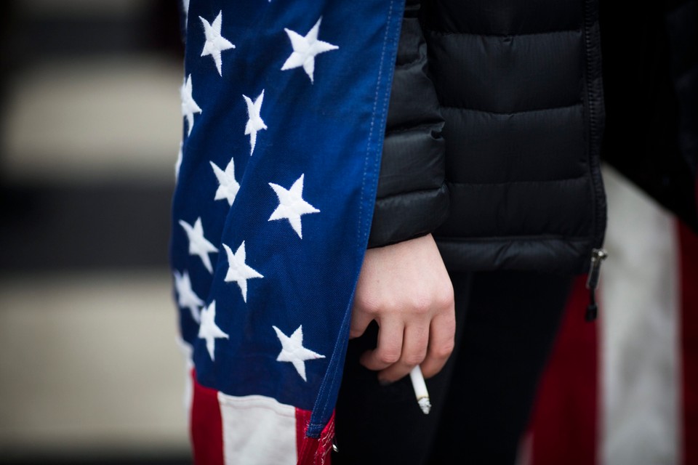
Question: Can you measure the zipper pull @ <594, 281> to the white star @ <306, 49> in centimetres?
Answer: approx. 32.8 centimetres

Question: depth of the zipper pull @ <594, 281>
Answer in centimetres.
Answer: approx. 86.4 centimetres

Question: What's the range from the camera to the white star @ <306, 49> in centimetres?
Answer: approx. 72.8 centimetres

Question: Work out how far the lit cigarette @ <420, 389> is from the camera's viewpoint. Answer in centimetres.
Answer: approx. 79.8 centimetres

Question: Quick check: how far is the lit cigarette @ <420, 389> from point <315, 37> in centimetres?
Answer: approx. 28.8 centimetres

Question: Estimate the distance between the camera and point <480, 13>. Answer in centimetres.
Answer: approx. 77.2 centimetres

